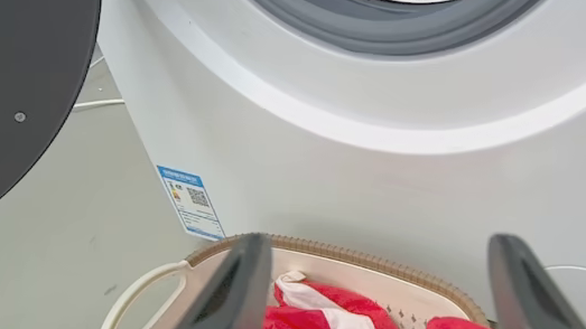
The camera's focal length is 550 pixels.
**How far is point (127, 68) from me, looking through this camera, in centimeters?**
About 60.0 centimeters.

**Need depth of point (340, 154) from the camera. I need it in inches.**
About 20.0 inches.

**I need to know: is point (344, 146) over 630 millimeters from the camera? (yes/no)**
No.

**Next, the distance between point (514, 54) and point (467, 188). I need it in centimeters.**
About 12.0 centimeters.

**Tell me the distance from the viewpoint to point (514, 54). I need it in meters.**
About 0.382 meters.

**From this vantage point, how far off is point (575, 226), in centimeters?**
About 41.6 centimeters.

